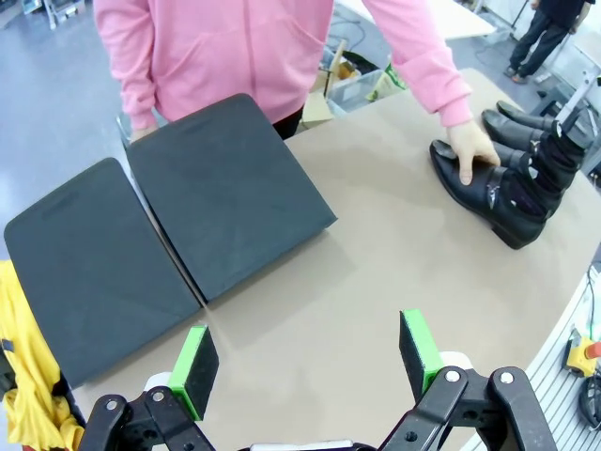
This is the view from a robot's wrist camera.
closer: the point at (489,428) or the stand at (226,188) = The point at (489,428).
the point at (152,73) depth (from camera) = 20.0 inches.
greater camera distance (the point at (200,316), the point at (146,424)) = The point at (200,316).
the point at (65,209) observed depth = 15.4 inches.
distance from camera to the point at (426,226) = 22.5 inches.
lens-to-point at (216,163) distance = 18.4 inches.
